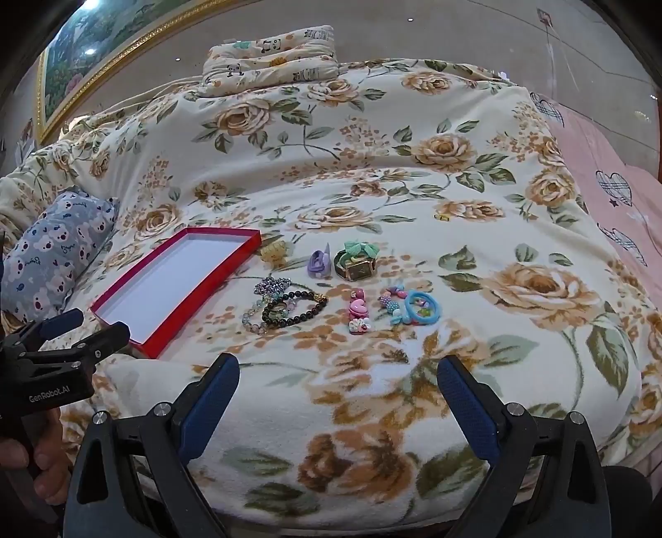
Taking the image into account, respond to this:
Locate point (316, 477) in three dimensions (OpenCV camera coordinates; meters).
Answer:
(-0.014, 0.139, 0.144)

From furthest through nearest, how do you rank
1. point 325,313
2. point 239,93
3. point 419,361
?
point 239,93
point 325,313
point 419,361

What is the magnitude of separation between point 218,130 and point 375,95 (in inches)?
18.31

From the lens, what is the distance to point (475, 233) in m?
0.375

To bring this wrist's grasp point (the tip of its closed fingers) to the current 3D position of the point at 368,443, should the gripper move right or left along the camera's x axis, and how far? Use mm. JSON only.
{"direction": "right", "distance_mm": 22}

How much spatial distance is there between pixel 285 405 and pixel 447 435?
12.4 centimetres

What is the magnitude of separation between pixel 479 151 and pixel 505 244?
41.2cm

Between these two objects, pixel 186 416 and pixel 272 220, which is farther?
pixel 272 220

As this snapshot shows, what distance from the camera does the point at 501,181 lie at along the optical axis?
533 mm

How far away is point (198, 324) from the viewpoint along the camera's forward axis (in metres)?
0.293

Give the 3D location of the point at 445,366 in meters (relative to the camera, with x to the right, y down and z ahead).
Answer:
(0.049, 0.037, 0.103)

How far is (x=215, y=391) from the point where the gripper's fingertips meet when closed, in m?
0.065

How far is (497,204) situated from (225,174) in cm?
71.1

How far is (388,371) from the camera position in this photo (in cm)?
19.4

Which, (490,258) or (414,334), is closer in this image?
(414,334)

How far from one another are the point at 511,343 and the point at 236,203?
0.683 meters

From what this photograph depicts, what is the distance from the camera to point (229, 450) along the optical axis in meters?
0.158

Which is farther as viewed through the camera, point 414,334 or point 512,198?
point 512,198

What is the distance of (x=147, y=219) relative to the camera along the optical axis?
0.613 metres

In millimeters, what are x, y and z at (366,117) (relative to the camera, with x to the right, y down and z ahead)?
(87, -472, 607)

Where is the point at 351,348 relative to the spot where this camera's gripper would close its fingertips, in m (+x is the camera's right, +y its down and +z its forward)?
(0.013, 0.021, 0.094)

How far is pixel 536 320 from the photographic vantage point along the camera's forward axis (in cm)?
20.7

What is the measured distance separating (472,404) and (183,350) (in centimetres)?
29.3

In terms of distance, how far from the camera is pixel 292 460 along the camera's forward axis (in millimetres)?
153

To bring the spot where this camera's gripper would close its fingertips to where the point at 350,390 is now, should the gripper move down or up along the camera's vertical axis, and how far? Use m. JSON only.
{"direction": "down", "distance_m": 0.045}

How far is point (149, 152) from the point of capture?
1.857 feet

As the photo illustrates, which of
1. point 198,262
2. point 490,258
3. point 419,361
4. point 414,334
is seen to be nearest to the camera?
point 419,361
